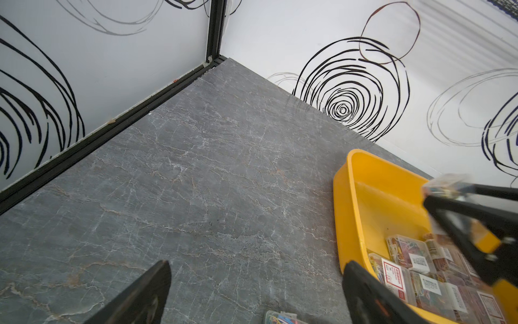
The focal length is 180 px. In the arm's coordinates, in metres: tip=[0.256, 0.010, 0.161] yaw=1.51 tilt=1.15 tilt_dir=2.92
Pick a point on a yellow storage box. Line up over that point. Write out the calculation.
Yellow storage box: at (373, 202)
Spot straight below the gripper: (211, 292)
Error right in the image ≈ 0.317 m
Error up in the image ≈ 0.158 m
Image right, in the arm's axes = (cos(yaw), sin(yaw)) = (cos(1.51), sin(1.51)) = (0.061, 0.998)
Image up, in the arm's axes = (-sin(yaw), cos(yaw)) = (-0.998, 0.061)
Move = error right × image right + error up × image up = 0.317 × (0.061, 0.998) + 0.158 × (-0.998, 0.061) = (-0.138, 0.326) m
Target = tip + move = (0.256, 0.010) + (-0.138, 0.326) = (0.118, 0.336) m
Length of the move = √((-0.138)² + 0.326²) = 0.354 m
Lined up before moving (within 0.02 m)? 0.354 ≥ 0.02, so no
